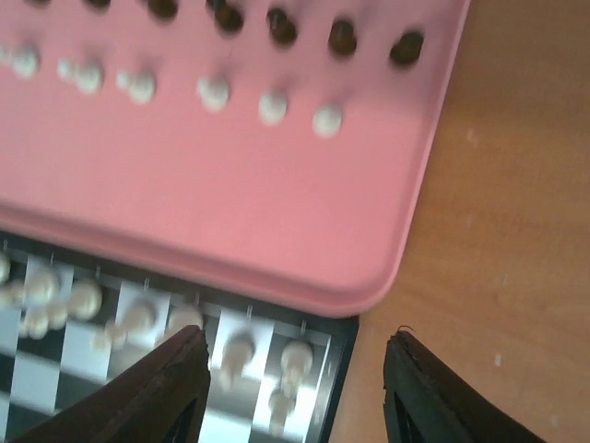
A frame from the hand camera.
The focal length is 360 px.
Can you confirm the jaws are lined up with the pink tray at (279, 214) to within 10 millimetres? no
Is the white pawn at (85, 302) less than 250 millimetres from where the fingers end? yes
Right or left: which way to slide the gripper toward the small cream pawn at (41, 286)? left
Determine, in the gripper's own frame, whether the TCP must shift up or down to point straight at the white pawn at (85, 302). down
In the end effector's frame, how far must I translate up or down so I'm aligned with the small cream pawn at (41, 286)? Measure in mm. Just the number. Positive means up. -54
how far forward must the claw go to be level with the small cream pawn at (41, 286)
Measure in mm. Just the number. 98
